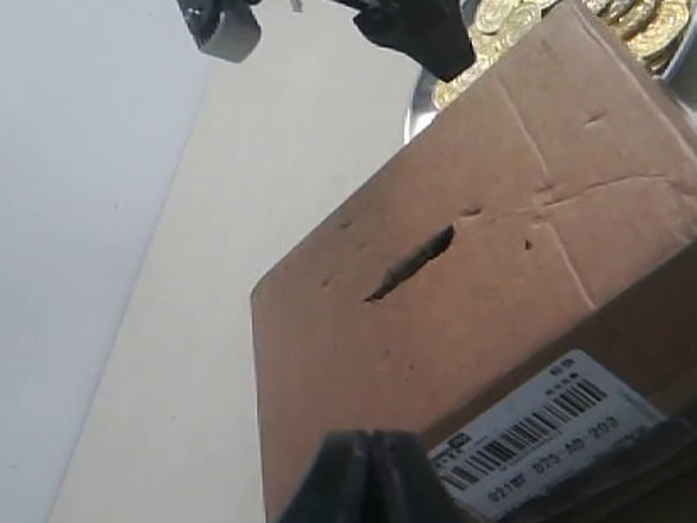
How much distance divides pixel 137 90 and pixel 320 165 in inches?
11.60

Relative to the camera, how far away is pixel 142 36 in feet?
2.778

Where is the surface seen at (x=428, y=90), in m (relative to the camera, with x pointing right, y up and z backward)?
(0.053, 0.112, -0.546)

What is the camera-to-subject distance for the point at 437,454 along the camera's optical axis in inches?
10.66

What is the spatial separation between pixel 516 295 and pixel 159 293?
522mm

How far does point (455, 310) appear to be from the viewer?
280 mm

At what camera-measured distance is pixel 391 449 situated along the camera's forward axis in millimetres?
108

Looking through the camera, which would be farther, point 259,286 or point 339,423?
point 259,286

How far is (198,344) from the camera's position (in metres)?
0.639

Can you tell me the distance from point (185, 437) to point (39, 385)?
0.192m

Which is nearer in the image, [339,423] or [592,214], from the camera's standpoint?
[592,214]

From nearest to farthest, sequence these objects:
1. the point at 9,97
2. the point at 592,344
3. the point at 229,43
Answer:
the point at 592,344
the point at 229,43
the point at 9,97

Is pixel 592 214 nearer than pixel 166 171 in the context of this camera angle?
Yes

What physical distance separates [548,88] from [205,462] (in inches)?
14.40

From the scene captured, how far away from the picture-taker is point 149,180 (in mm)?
822

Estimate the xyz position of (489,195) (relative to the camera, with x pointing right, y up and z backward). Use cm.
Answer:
(5.0, 2.4, -29.5)

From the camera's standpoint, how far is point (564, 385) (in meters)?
0.254

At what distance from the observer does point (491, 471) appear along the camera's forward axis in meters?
0.277

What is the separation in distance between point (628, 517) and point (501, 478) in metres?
0.070

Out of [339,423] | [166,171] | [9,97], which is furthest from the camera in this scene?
[166,171]

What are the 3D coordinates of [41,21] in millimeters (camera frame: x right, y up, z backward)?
(-279, 219, -774)

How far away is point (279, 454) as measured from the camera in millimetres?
317

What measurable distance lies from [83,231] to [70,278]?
0.152 ft
